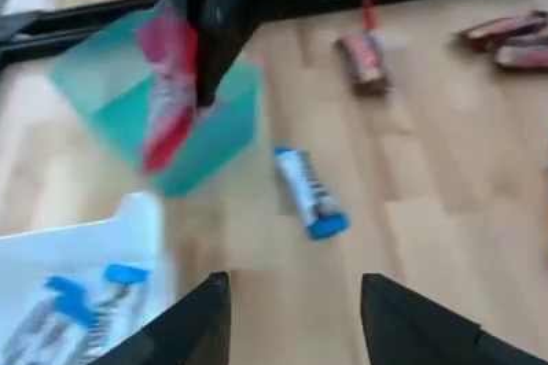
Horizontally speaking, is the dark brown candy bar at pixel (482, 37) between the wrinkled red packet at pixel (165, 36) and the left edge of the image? no
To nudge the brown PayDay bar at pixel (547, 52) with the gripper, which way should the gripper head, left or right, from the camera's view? right
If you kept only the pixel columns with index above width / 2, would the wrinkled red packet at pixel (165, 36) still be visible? no
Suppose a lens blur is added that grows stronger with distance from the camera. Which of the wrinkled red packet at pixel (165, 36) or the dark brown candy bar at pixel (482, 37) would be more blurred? the dark brown candy bar
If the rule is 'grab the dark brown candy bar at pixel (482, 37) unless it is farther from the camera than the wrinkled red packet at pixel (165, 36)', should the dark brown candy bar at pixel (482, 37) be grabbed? no
